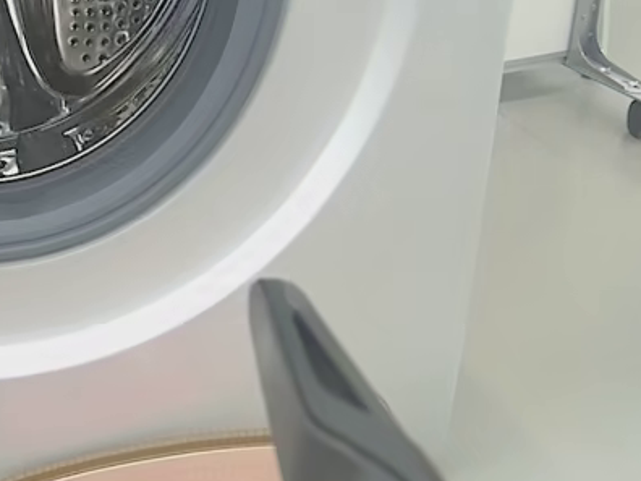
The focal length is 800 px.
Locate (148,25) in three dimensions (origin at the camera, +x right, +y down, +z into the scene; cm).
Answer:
(-8.8, -11.3, 40.8)

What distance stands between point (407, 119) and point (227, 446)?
0.840 feet

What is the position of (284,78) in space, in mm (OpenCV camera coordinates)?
(-19, -89, 448)

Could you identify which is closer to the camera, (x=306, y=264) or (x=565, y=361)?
(x=306, y=264)

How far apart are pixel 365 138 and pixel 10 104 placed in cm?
20.5

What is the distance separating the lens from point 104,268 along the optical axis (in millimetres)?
479

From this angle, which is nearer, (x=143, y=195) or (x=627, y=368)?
(x=143, y=195)

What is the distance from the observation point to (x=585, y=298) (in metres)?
1.073

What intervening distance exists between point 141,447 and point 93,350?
0.372 feet

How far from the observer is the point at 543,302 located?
105.4 cm

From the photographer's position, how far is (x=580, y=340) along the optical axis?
1.011 m

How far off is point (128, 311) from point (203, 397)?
0.340 feet

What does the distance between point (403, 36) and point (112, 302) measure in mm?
230

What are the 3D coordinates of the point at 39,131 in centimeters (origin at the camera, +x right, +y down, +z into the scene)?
(-15.7, -6.1, 43.3)

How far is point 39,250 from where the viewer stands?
0.455m

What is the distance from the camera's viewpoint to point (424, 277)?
22.58 inches

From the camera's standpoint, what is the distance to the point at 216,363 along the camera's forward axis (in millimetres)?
550

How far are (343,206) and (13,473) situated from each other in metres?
0.288

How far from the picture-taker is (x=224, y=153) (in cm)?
46.7

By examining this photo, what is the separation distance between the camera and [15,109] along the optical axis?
0.428 m
